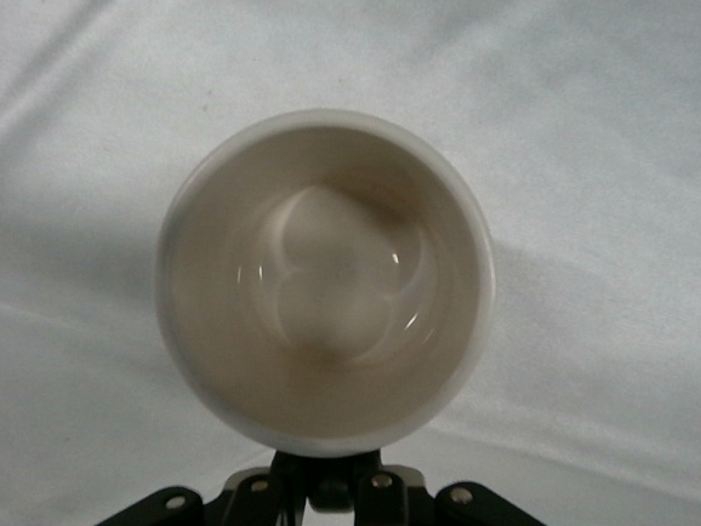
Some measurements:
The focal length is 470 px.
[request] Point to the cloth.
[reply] (627, 125)
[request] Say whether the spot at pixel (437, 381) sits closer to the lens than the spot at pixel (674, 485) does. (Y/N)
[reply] Y.
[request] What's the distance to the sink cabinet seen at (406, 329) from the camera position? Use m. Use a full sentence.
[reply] This photo doesn't show any sink cabinet.
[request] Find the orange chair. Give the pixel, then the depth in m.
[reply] This image doesn't seem to have an orange chair in it.
